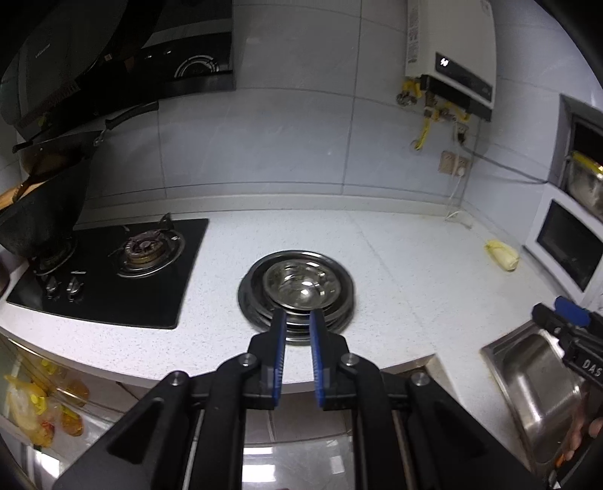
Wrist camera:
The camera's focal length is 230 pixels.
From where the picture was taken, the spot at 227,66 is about 16.0 in away.
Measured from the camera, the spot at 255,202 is 27.4 in away.
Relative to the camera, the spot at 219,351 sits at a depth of 11.9 in.
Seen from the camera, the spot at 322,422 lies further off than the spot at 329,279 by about 5.7 in.
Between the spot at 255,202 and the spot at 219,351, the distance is 19.5 in.
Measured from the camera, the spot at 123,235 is 20.6 in away.
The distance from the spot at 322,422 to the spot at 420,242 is 24.0 in.
